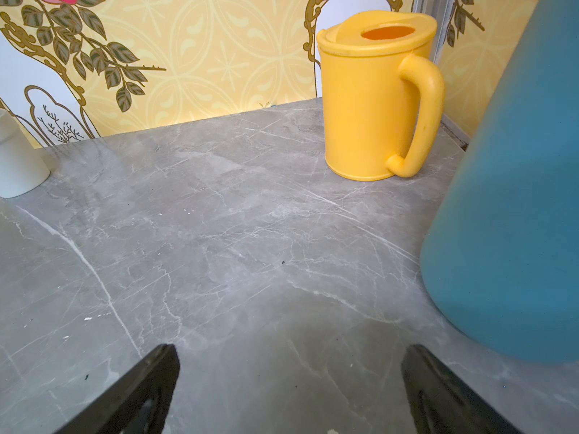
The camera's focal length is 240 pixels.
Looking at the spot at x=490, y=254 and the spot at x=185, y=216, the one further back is the spot at x=185, y=216.
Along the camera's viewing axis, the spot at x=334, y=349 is 0.163 meters out.
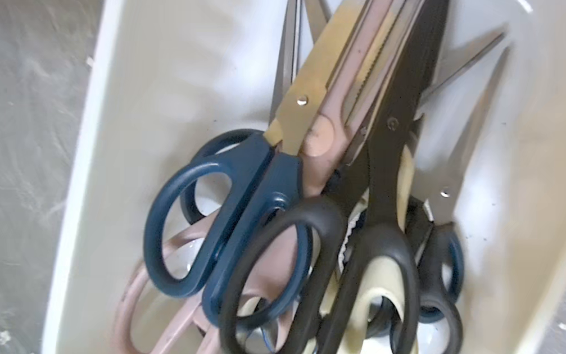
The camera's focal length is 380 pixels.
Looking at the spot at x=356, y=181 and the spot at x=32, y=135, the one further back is the spot at x=32, y=135.
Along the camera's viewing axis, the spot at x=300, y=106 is 0.159 meters out.
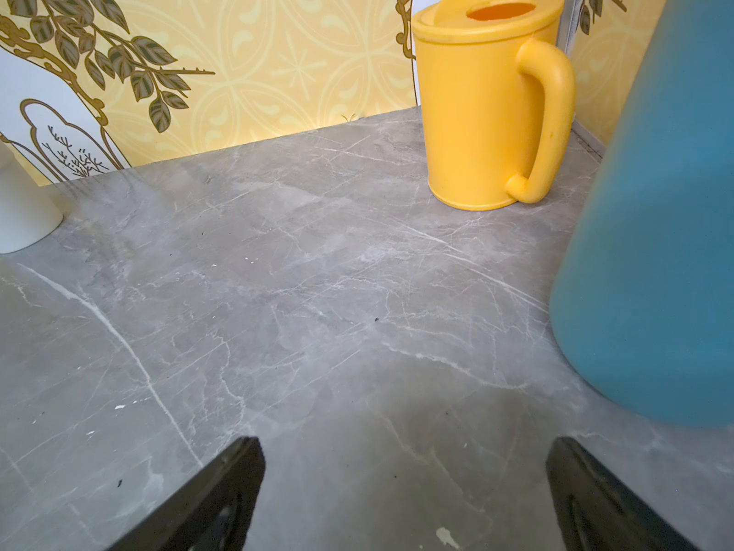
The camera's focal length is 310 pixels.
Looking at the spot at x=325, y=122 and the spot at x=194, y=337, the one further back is the spot at x=325, y=122.
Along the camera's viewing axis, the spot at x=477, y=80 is 0.184 meters out.
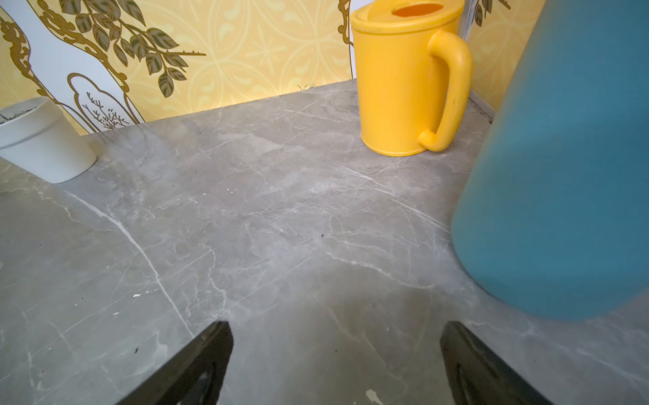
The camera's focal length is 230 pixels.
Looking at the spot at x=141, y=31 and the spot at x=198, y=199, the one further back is the spot at x=141, y=31.
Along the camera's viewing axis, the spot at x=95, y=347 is 0.181 meters out.
